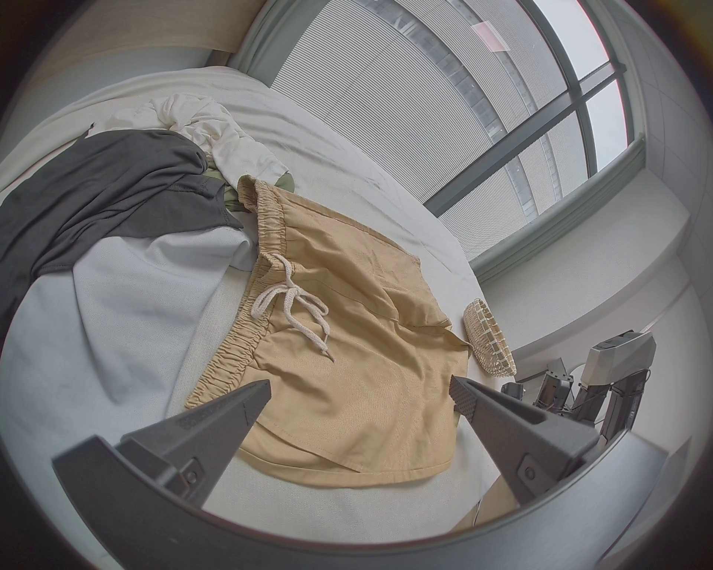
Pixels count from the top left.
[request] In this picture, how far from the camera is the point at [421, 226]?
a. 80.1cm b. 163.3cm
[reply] a. 80.1cm
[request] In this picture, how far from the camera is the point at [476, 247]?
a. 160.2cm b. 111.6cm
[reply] a. 160.2cm
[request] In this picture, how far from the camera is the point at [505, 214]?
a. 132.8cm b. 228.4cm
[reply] a. 132.8cm
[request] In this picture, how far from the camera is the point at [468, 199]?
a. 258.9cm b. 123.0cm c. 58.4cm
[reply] b. 123.0cm
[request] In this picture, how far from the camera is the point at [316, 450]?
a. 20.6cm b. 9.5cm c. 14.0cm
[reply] c. 14.0cm
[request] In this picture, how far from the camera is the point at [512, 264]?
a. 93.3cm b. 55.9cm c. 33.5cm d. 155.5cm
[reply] d. 155.5cm
